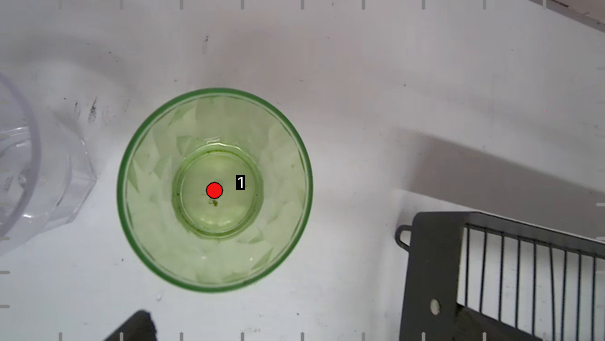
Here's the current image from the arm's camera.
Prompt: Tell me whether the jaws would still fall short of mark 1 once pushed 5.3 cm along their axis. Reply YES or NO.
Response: YES

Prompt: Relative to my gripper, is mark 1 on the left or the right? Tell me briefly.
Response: My answer: left.

